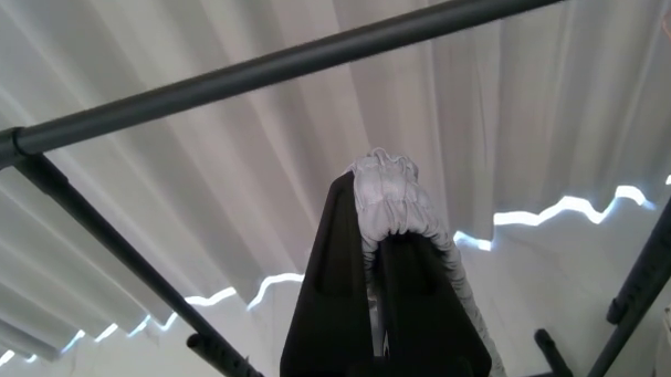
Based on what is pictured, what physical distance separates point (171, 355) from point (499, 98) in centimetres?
149.9

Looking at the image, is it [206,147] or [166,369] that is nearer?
[206,147]

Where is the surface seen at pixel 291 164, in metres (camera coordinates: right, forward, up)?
(-0.140, 1.130, 0.075)

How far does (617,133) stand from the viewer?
1169 mm

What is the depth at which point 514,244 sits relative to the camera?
1.363 metres

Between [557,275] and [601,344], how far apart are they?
245 mm

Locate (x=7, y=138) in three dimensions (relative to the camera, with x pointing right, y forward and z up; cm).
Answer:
(-29.1, 30.8, 4.4)

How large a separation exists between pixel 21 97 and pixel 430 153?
1098mm

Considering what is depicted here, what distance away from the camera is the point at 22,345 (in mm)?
1443

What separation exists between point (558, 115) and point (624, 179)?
1.573 feet

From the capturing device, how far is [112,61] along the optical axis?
83.0 centimetres

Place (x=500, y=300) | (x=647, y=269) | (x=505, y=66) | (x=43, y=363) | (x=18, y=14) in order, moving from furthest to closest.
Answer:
1. (x=43, y=363)
2. (x=500, y=300)
3. (x=505, y=66)
4. (x=18, y=14)
5. (x=647, y=269)

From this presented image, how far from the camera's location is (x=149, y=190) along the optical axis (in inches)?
44.61

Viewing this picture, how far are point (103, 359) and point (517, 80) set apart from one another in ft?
6.104

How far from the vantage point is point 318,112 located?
1059mm

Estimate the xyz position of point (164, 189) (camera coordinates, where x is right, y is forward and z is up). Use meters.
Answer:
(-0.541, 1.113, -0.004)

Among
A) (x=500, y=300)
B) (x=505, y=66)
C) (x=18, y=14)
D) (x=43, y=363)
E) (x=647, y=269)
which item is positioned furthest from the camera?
(x=43, y=363)

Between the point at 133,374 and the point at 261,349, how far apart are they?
1.777ft

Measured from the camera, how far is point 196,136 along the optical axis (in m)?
1.067

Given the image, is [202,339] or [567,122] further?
[567,122]

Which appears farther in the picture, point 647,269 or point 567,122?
point 567,122

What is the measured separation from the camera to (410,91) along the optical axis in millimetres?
1013

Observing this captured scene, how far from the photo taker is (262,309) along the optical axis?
143.9 cm
